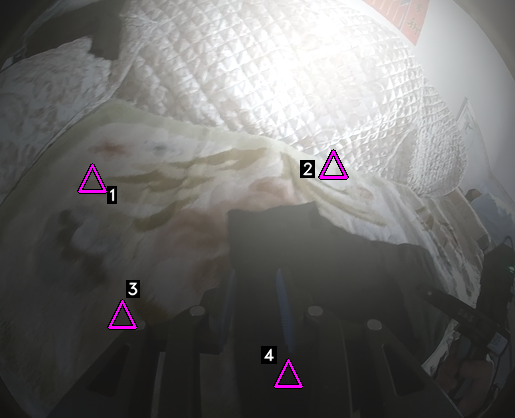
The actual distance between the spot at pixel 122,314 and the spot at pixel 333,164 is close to 0.507 meters.
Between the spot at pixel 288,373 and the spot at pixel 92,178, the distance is 0.257 meters.
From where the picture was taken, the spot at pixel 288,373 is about 0.088 meters away.
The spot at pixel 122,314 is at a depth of 0.107 meters.
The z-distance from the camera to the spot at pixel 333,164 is 0.462 meters.
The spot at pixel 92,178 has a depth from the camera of 0.166 meters.
